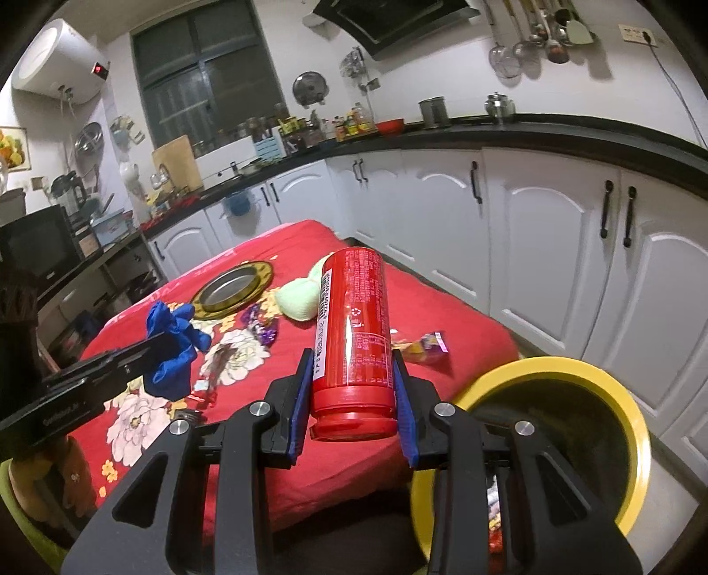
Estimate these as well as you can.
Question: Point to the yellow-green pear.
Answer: Not in view.

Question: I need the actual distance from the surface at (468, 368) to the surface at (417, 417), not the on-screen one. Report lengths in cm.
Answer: 20.9

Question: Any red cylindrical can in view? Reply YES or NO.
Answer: YES.

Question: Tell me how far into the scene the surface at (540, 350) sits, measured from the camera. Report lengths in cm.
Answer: 71.8

